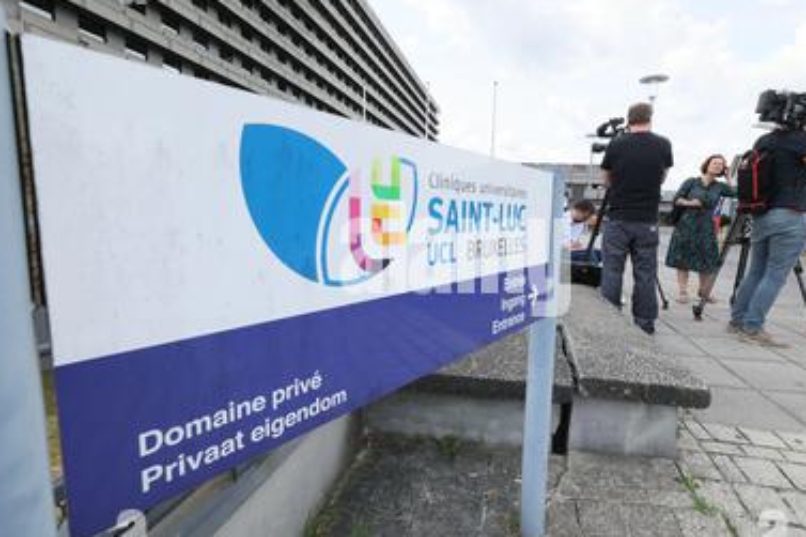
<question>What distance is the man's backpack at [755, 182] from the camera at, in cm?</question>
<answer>388.2</answer>
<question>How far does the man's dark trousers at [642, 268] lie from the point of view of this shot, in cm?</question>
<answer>369.1</answer>
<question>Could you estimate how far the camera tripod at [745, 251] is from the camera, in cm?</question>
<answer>470.7</answer>
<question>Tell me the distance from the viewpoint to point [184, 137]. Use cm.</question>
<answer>114.3</answer>
